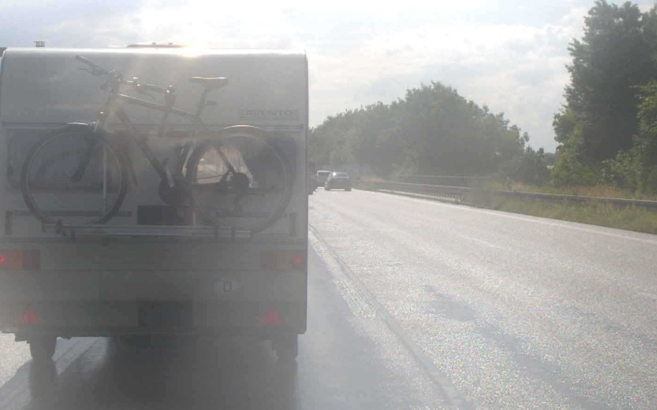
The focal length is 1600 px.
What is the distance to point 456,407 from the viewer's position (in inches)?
407

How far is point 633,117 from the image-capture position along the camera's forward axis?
66.6 metres

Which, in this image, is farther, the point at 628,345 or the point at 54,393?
the point at 628,345

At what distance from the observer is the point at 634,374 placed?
12.3 m

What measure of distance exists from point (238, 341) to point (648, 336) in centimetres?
506

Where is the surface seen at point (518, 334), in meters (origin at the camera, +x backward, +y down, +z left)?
(-15.03, 1.21, -1.78)

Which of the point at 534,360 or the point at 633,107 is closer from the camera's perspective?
the point at 534,360

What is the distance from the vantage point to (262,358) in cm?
1068

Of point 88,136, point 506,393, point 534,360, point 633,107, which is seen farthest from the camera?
point 633,107

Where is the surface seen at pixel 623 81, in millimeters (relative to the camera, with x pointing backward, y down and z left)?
(-67635, -5174, -12437)

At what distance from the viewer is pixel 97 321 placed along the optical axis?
422 inches

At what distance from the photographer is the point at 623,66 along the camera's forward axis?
219ft

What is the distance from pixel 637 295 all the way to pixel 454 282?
2.74 m

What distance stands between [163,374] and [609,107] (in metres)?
56.9

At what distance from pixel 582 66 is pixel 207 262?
5891 cm

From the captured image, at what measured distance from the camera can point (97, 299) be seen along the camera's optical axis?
418 inches

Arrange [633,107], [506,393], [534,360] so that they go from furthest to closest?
[633,107] → [534,360] → [506,393]

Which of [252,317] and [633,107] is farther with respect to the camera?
[633,107]

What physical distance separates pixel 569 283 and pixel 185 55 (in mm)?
11205

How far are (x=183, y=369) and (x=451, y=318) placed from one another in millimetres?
5088

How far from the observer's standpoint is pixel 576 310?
17.5m

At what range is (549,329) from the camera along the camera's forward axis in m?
15.4

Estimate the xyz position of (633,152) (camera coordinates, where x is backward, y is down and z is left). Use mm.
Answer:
(-60944, -1975, -11616)
